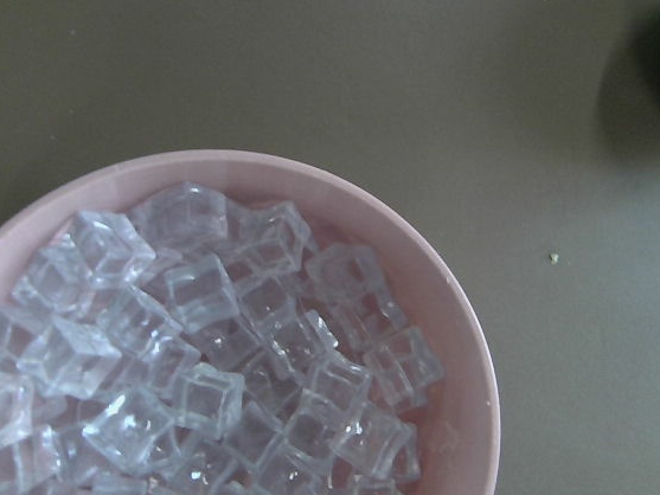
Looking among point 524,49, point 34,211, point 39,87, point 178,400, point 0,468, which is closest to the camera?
point 34,211

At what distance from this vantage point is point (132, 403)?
219mm

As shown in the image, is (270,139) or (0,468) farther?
(270,139)

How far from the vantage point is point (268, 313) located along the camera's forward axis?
0.236m

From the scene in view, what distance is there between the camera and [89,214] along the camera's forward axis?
0.645 ft

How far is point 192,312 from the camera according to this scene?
0.748 feet

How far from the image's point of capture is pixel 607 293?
315mm

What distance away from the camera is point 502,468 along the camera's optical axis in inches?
11.99

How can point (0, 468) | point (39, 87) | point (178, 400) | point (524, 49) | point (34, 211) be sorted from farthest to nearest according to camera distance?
1. point (524, 49)
2. point (39, 87)
3. point (178, 400)
4. point (0, 468)
5. point (34, 211)

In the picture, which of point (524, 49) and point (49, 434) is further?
point (524, 49)

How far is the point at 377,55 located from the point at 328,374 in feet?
0.560

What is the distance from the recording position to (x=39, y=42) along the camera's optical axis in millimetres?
268

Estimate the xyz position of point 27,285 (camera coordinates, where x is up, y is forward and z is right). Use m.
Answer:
(-0.014, 0.201, -0.110)

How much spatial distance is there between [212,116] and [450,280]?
0.509 feet

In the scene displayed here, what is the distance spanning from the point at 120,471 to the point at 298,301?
0.097 m

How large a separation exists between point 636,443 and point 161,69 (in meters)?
0.336

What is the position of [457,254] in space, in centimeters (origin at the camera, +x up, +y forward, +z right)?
(-0.4, 30.1, 7.0)

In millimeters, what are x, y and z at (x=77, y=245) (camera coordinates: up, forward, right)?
(1, 199, -91)

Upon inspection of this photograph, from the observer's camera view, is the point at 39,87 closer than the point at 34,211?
No

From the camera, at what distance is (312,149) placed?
0.946 feet

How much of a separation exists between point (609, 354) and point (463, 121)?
0.158 metres

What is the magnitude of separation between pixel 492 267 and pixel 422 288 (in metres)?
0.104

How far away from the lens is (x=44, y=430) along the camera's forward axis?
0.670ft
